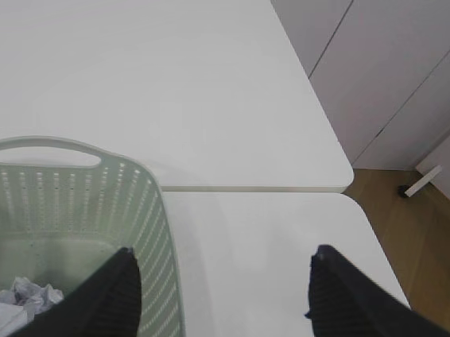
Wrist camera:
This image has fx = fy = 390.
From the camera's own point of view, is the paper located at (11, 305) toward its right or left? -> left
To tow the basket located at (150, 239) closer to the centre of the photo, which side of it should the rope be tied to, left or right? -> right
